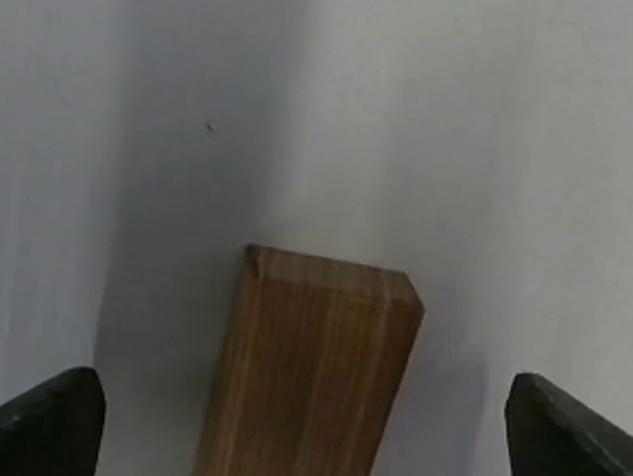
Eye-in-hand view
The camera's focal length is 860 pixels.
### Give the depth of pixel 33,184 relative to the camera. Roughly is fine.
Pixel 33,184 sits about 14 centimetres away.

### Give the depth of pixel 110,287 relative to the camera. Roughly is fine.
Pixel 110,287 sits about 15 centimetres away.

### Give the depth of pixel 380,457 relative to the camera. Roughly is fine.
Pixel 380,457 sits about 17 centimetres away.

